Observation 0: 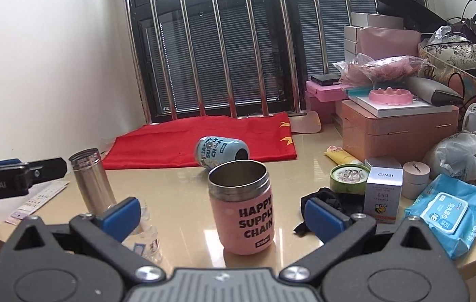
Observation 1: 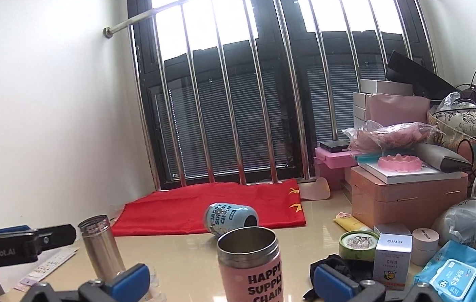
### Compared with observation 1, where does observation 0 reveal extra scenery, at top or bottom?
Bottom.

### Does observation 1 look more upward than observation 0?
Yes.

